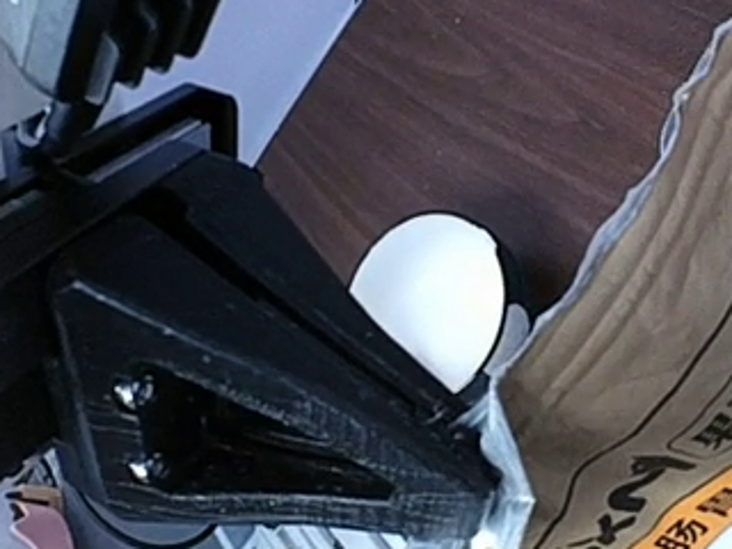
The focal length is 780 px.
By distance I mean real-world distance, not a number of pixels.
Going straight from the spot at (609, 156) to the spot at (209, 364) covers 38cm.
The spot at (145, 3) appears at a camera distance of 11cm.
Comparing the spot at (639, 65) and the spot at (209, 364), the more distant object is the spot at (639, 65).
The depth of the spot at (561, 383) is 11cm.
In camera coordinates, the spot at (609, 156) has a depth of 45cm.
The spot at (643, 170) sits 43cm from the camera.
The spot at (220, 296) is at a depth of 12cm.
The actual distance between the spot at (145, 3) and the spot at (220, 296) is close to 5cm.
